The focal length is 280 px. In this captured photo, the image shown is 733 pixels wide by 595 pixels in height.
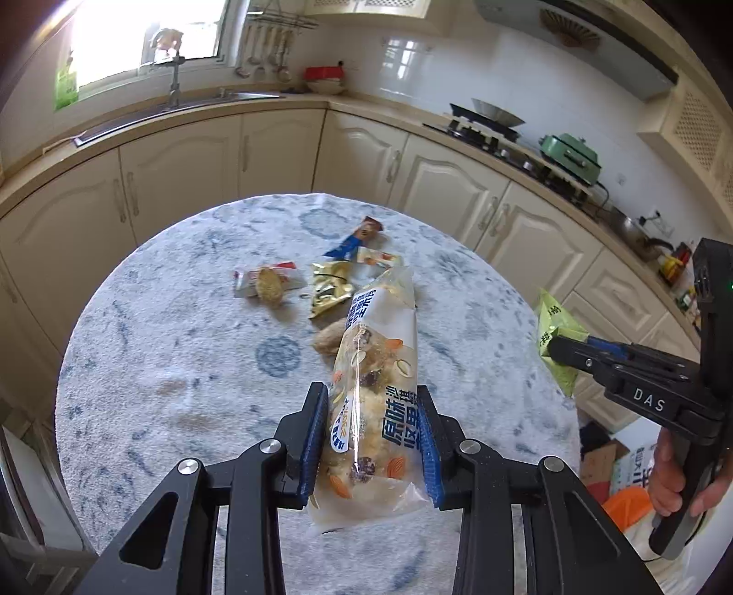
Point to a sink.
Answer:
[183,103]

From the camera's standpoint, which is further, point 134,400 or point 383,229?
point 383,229

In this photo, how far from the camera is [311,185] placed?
127.3cm

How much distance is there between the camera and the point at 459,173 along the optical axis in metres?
0.92

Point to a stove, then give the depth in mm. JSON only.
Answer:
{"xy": [485, 123], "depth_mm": 867}

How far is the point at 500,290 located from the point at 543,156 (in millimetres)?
851

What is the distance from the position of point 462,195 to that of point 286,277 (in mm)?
893

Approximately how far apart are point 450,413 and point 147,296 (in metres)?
0.34

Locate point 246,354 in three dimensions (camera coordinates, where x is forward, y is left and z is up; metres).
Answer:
(0.247, 0.112, -0.031)

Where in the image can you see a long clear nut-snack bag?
[378,361]

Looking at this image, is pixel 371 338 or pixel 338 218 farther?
pixel 338 218

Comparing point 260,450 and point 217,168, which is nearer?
point 260,450

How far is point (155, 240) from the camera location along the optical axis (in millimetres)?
312

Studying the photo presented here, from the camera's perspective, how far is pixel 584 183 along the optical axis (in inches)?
30.75

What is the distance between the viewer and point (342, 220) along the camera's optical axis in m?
0.43

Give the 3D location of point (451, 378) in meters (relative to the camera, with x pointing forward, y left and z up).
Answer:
(0.285, -0.084, -0.059)

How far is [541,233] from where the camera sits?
885mm

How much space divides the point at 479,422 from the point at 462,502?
21.8 cm

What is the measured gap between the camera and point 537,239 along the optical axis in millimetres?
906

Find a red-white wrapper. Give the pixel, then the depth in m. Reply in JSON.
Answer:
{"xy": [247, 284], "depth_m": 0.289}

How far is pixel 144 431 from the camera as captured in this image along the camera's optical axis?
17.0cm

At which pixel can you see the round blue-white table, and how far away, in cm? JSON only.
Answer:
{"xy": [183, 329], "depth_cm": 24.4}
